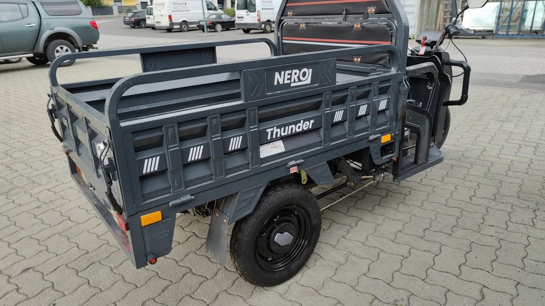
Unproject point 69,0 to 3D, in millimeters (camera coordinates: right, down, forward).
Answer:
(-6249, -4703, 11984)

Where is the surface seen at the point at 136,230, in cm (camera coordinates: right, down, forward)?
(-76, 43, 215)

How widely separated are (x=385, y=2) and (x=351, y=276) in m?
2.19

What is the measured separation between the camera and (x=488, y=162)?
4.89 metres

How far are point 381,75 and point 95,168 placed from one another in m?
2.21

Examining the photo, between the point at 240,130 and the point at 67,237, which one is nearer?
the point at 240,130

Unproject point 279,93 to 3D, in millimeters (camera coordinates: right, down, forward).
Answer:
(42, -383, 2504)

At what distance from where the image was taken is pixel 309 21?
3.97 meters

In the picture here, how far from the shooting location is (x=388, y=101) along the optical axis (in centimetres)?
323

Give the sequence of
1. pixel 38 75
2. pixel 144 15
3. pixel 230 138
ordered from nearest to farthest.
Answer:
pixel 230 138 → pixel 38 75 → pixel 144 15

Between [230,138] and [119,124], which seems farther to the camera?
[230,138]

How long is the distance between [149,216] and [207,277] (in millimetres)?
1033

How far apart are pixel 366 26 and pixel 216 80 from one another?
1396 mm

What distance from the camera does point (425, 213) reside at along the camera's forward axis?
3.81 metres

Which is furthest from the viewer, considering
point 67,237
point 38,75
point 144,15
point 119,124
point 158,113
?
point 144,15

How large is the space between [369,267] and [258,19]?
781 inches

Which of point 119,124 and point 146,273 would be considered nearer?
point 119,124

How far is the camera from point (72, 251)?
334 cm

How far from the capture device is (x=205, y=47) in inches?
146

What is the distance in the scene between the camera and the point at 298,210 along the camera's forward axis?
9.48ft

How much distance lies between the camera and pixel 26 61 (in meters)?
14.1

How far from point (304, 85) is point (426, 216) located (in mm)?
2007

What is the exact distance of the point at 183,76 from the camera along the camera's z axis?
212 centimetres
